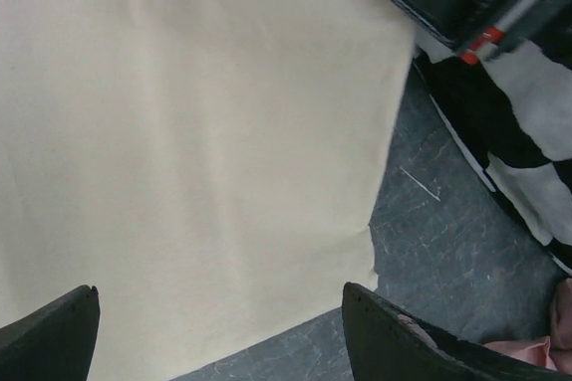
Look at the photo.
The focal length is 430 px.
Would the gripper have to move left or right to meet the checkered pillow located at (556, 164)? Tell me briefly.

From what I can see, right.

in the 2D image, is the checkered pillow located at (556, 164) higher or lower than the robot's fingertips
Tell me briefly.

In the 2D image, the checkered pillow located at (556, 164) appears higher than the robot's fingertips.

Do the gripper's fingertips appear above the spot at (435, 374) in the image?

Yes.

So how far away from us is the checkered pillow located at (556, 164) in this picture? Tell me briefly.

Roughly 0.420 metres.

